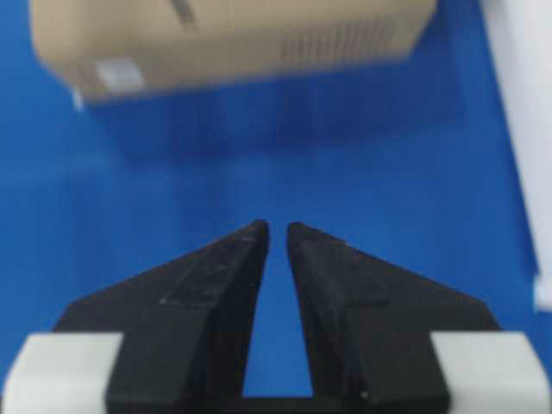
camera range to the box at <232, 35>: 290 millimeters.
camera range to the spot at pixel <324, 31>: 298 millimeters.
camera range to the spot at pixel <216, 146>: 341 millimeters.
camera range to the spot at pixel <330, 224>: 334 millimeters.
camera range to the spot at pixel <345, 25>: 295 millimeters.
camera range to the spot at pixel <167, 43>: 288 millimeters.
